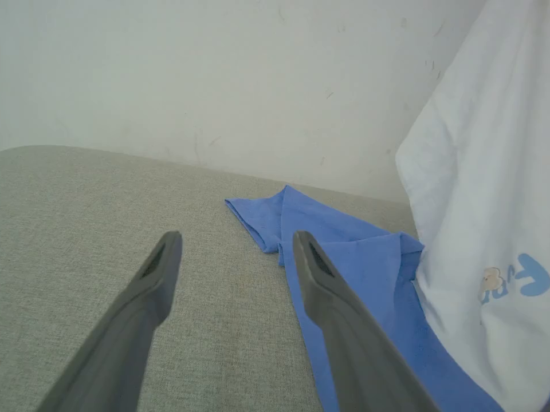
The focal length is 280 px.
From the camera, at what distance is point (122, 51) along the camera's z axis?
1.538 feet

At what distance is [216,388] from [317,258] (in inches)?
5.22

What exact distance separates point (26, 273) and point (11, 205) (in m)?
0.113

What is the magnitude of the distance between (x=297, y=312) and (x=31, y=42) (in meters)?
0.634

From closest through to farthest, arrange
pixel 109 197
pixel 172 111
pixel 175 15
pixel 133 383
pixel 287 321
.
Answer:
1. pixel 133 383
2. pixel 287 321
3. pixel 109 197
4. pixel 175 15
5. pixel 172 111

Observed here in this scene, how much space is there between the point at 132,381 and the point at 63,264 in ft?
0.679

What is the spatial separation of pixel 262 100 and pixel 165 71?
0.611 feet

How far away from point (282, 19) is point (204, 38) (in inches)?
5.37

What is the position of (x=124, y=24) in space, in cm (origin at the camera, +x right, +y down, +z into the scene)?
(-25.8, -31.2, 44.6)

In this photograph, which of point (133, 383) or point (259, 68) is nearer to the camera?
point (133, 383)

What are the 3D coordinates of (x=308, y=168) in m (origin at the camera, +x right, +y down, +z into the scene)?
(0.070, -0.080, 0.617)

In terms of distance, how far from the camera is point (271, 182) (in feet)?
1.438

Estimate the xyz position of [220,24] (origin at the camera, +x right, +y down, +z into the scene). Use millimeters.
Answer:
(-91, -307, 457)

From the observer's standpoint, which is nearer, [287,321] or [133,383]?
[133,383]

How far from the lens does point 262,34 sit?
470mm

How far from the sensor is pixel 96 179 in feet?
1.080

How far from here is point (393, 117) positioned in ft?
1.853

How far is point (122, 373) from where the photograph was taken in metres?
0.055

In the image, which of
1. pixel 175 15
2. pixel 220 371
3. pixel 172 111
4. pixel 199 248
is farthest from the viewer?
pixel 172 111

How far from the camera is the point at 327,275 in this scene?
0.085 meters

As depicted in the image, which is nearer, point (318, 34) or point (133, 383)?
point (133, 383)

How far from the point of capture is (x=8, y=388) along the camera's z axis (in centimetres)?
14.1

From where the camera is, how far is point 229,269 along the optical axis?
247mm
